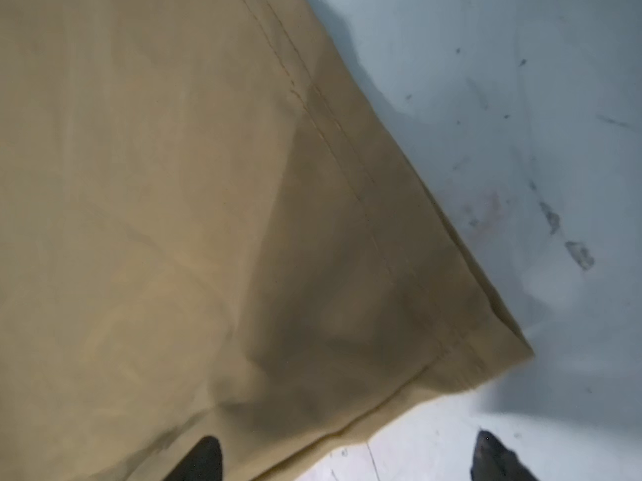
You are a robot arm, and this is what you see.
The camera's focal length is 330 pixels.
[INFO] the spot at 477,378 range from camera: 10 cm
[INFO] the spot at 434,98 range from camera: 10 cm
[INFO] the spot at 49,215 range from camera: 16 cm
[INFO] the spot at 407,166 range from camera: 11 cm
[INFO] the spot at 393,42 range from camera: 11 cm
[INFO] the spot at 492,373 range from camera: 10 cm
